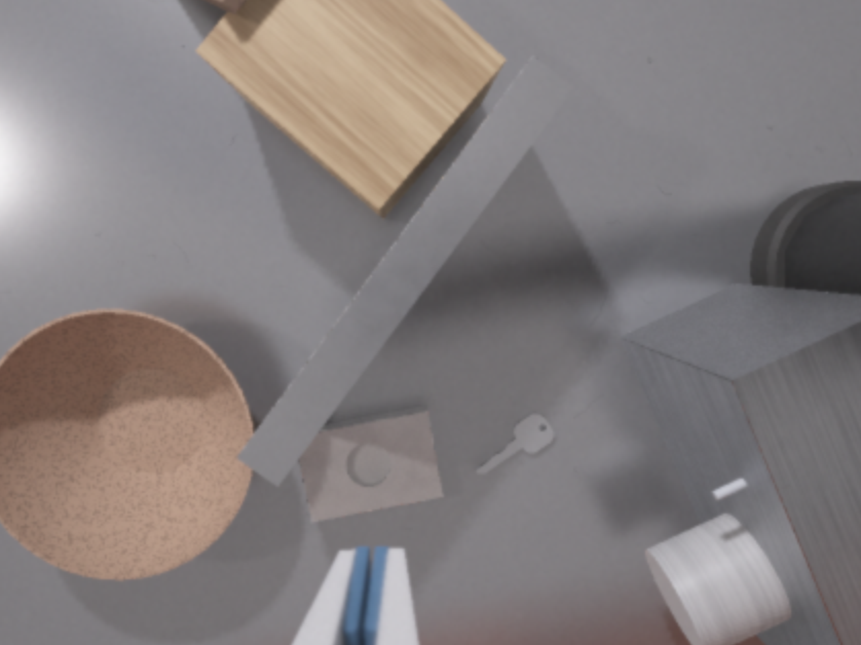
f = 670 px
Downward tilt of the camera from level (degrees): 83
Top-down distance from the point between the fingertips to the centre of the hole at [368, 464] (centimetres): 6.1
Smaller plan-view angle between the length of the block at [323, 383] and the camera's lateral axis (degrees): 53
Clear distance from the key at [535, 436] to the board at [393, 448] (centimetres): 2.0
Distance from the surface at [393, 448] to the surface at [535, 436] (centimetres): 7.9
